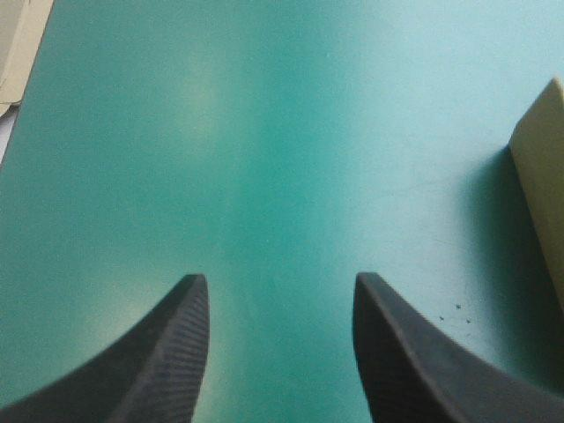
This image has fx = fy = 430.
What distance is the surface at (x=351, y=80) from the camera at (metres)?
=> 0.340 metres
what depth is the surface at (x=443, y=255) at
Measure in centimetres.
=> 29.3 centimetres
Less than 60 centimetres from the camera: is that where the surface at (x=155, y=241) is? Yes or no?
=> Yes
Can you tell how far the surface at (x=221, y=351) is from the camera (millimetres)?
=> 290 millimetres
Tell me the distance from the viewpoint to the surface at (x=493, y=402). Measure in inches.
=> 2.5 inches
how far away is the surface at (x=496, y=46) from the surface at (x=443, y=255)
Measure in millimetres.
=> 164 millimetres
